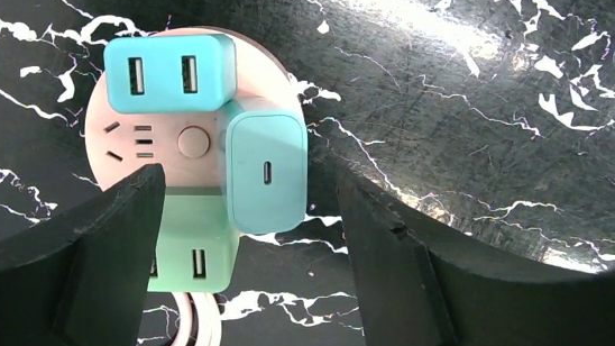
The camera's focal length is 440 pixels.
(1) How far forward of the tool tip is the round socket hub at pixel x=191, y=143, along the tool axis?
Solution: Around 38 millimetres.
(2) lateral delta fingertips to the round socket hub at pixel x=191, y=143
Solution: 28 millimetres left.
